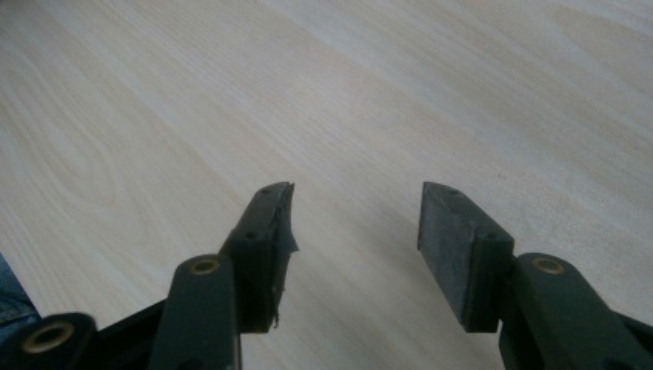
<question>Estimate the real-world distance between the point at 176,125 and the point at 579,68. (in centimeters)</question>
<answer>18.7 centimeters</answer>
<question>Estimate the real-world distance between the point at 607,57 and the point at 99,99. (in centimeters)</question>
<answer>25.0 centimeters</answer>
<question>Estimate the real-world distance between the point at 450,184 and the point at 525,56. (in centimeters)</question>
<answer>6.5 centimeters</answer>
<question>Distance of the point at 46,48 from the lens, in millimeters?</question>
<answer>209 millimeters</answer>
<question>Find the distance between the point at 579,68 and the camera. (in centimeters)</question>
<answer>13.6 centimeters</answer>
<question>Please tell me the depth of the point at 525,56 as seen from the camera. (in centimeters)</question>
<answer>14.2 centimeters</answer>
